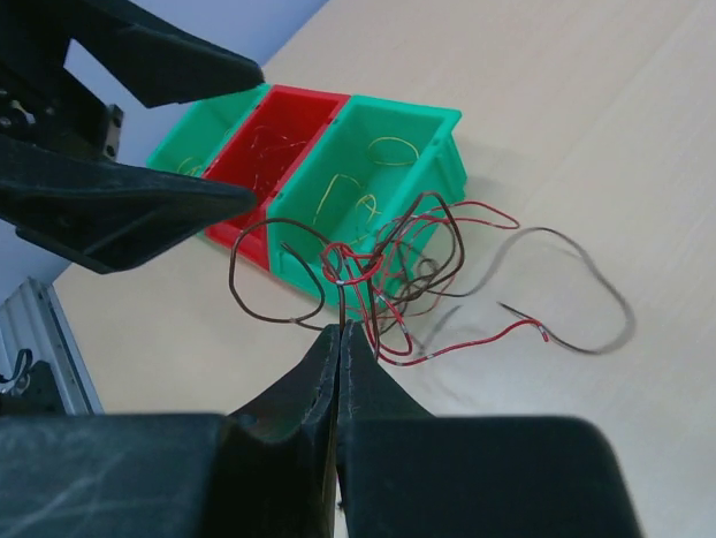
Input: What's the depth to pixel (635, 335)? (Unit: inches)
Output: about 11.8 inches
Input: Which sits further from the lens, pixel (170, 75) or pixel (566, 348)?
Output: pixel (566, 348)
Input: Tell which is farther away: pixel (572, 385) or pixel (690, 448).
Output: pixel (572, 385)
